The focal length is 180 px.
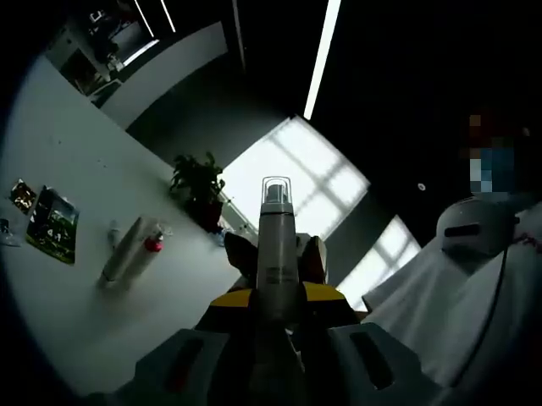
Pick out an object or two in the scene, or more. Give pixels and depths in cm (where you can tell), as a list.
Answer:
- pump bottle (277,259): 11.2 cm
- counter (60,297)
- tube (128,253): 19.5 cm

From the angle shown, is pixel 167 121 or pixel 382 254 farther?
pixel 167 121

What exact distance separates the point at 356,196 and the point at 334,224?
1.928 ft

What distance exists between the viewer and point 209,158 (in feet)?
3.63

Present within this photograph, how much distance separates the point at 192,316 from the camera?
0.35 metres

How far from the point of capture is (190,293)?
0.42 meters

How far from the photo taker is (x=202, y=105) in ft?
8.95

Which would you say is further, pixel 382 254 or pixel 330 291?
pixel 382 254

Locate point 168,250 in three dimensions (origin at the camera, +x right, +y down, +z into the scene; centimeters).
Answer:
(-35.0, 15.8, 50.5)

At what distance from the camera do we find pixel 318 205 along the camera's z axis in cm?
259.7

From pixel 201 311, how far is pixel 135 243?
1.000 feet

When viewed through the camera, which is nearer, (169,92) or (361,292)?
(361,292)

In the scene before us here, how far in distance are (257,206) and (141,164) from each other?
1.89 metres

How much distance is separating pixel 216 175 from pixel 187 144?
199.6 cm

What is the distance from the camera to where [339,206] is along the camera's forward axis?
2599mm

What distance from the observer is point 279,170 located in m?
2.68

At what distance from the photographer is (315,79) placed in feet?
5.56

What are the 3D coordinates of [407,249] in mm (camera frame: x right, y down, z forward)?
(2343, 825, 2448)
